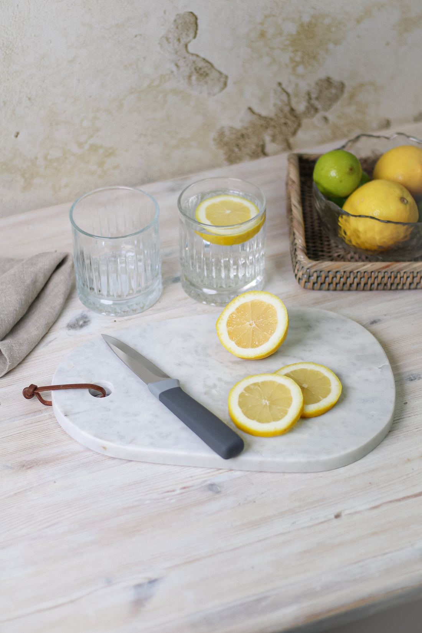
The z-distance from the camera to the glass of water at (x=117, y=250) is eighty-five centimetres.
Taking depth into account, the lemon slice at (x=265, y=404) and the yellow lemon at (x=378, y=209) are twenty-five centimetres apart.
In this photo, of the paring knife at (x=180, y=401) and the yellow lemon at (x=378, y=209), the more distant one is the yellow lemon.
